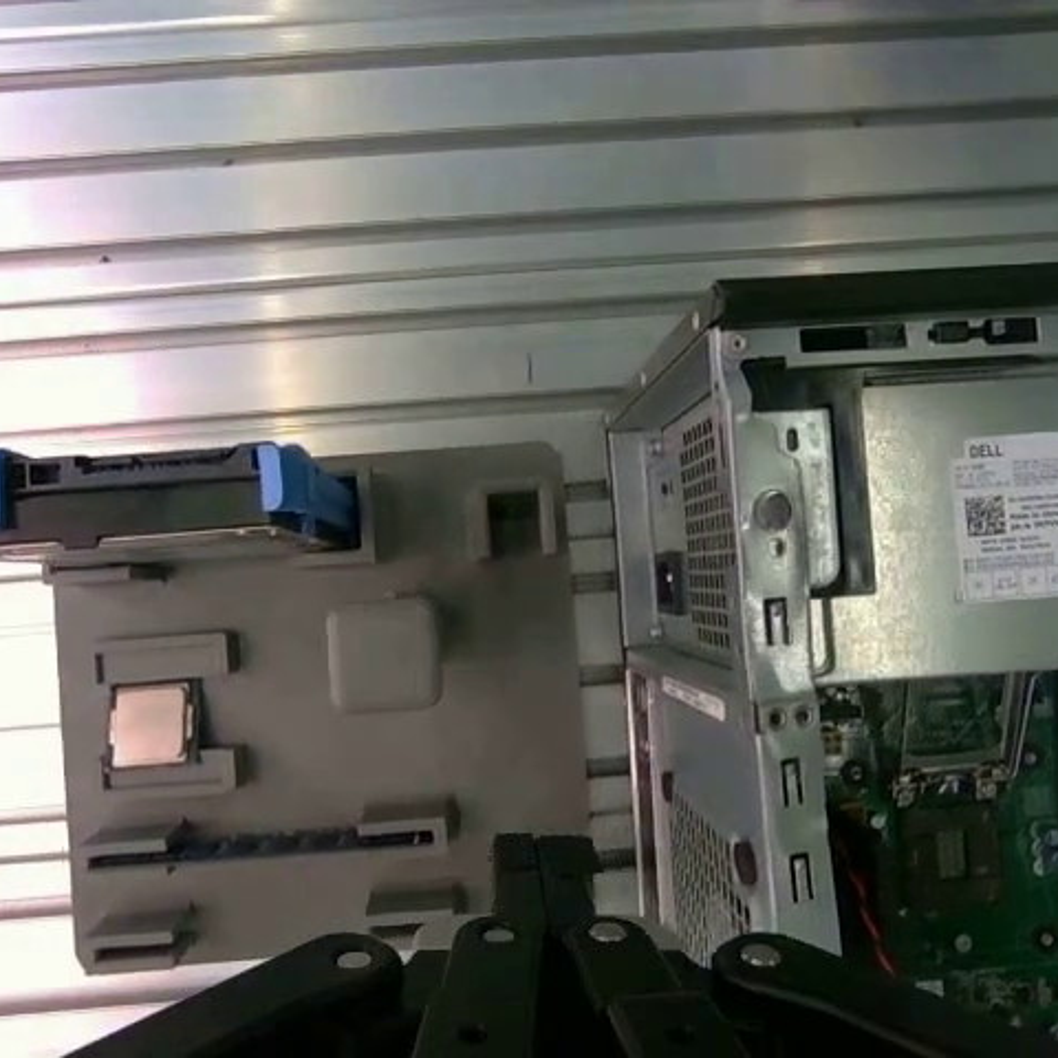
Input: Measure the width of the small chip at 150,717 from the image.
Output: About 3.3 cm
Input: Tell me how far into the scene the small chip at 150,717 sits, measured from the camera.
Output: About 35.6 cm
